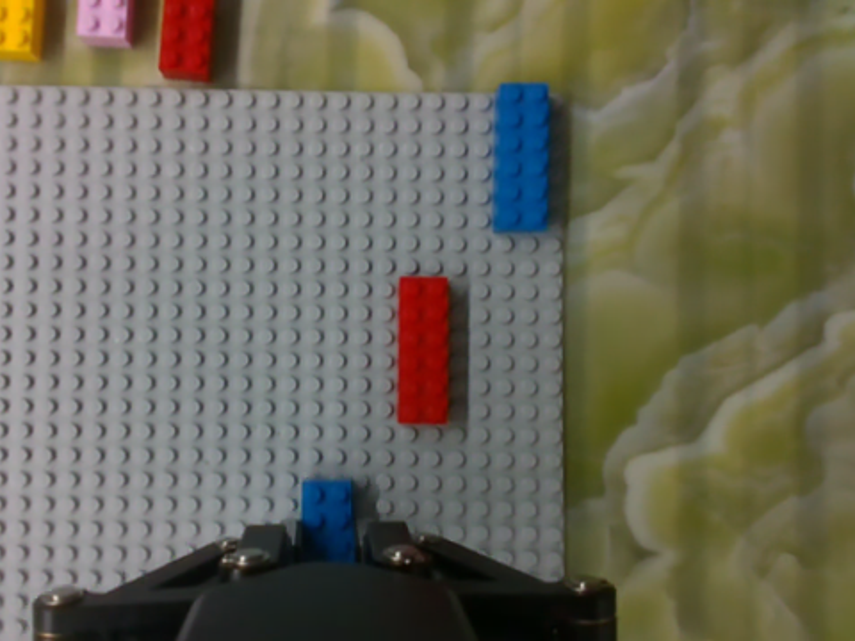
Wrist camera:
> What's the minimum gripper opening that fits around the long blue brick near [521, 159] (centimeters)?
1.8 centimeters
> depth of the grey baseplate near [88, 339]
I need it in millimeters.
That's 268 millimeters.
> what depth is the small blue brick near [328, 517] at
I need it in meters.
The small blue brick near [328, 517] sits about 0.253 meters away.
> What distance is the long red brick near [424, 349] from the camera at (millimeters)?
257 millimeters, roughly.
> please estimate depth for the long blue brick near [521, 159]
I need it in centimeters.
Around 26.0 centimeters.
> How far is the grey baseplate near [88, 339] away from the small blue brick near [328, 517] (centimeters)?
roughly 9.9 centimeters
